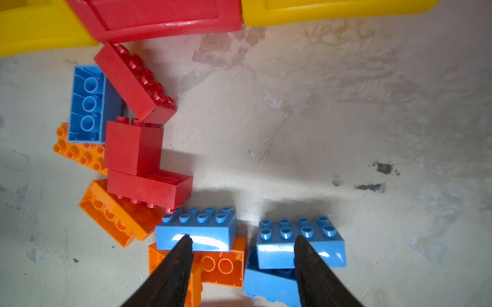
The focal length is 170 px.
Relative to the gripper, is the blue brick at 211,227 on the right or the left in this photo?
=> Left.
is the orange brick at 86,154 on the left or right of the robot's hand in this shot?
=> Left.
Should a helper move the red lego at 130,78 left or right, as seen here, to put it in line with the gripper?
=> Right.
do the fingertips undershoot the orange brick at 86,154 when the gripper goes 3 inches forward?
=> Yes.
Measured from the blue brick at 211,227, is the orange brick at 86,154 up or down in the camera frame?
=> Up.
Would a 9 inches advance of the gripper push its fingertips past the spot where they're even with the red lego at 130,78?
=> Yes.
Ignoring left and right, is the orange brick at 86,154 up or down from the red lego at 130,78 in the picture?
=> Down.
